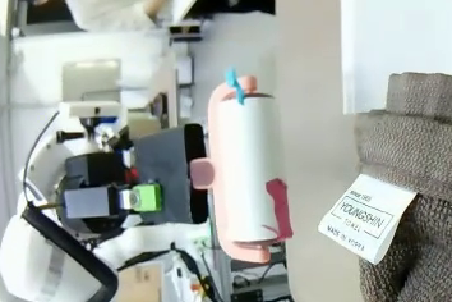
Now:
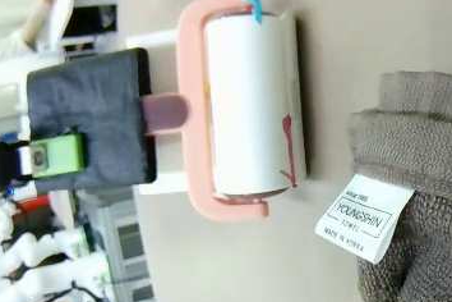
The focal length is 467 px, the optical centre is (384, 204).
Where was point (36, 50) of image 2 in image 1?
[157, 23]
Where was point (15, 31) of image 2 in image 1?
[138, 3]
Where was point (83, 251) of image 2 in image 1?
hidden
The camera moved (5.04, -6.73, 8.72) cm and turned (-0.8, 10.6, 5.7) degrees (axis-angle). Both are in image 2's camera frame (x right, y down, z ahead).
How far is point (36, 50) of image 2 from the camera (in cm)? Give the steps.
In image 1: (157, 23)
Lens distortion: too large to triangulate
Depth ≈ 140.3 cm
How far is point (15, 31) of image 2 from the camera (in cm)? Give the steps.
In image 1: (138, 3)
Lens distortion: too large to triangulate
Depth ≈ 132.8 cm
